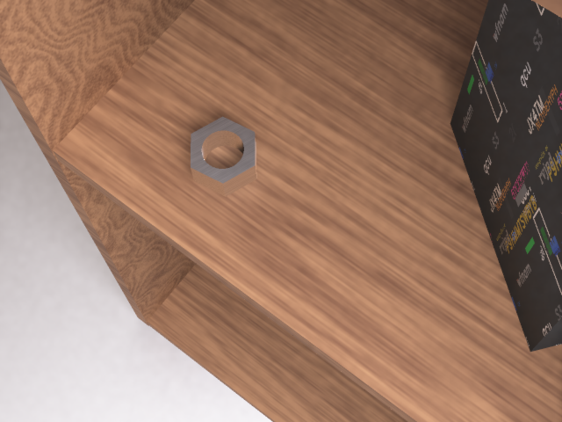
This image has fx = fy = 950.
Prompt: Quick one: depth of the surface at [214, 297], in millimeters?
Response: approx. 642 mm

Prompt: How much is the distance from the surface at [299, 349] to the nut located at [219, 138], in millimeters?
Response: approx. 271 mm

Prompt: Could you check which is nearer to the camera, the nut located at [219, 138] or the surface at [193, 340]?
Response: the nut located at [219, 138]

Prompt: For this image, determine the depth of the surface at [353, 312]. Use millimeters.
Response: approx. 367 mm

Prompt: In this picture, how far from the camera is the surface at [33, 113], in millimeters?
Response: approx. 367 mm

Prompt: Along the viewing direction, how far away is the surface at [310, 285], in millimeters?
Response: approx. 371 mm

